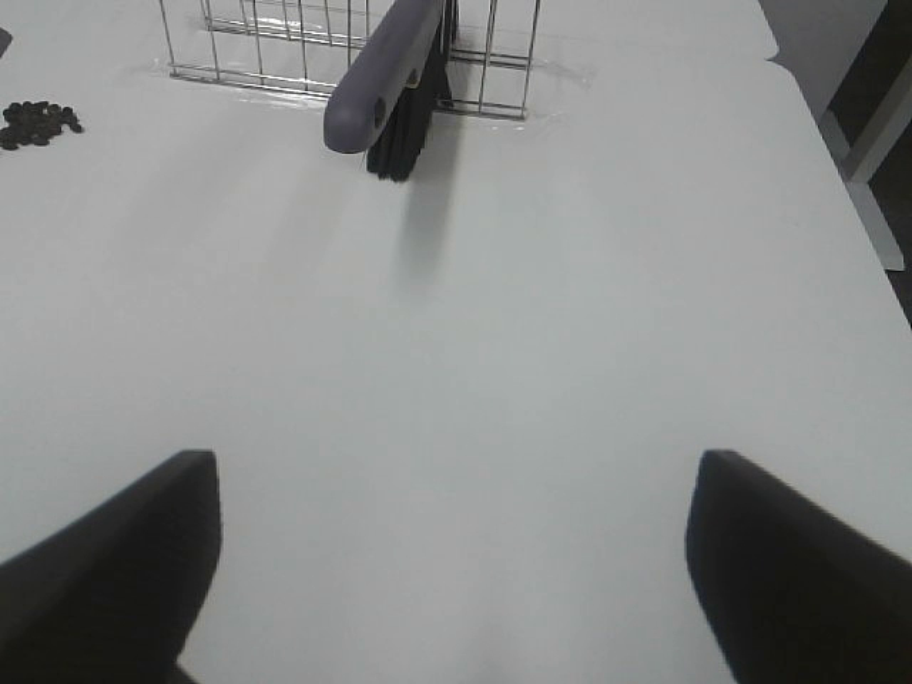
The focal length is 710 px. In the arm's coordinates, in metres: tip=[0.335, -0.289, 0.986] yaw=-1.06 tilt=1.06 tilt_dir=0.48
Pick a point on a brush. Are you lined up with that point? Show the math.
Brush: at (392, 86)
Going straight down, the gripper lands: below the image
Offset right in the image ≈ -0.024 m
Offset up in the image ≈ 0.297 m
Image right, in the arm's axes = (cos(yaw), sin(yaw)) = (cos(-1.06), sin(-1.06)) = (0.489, -0.872)
Image up, in the arm's axes = (-sin(yaw), cos(yaw)) = (0.872, 0.489)
Move = offset right * image right + offset up * image up = -0.024 * (0.489, -0.872) + 0.297 * (0.872, 0.489) = (0.247, 0.166) m
Goal = tip + move = (0.335, -0.289) + (0.247, 0.166) = (0.582, -0.123) m
Length of the move = sqrt(0.247^2 + 0.166^2) = 0.298 m
Lined up (within 0.02 m)? 0.298 >= 0.02, so no
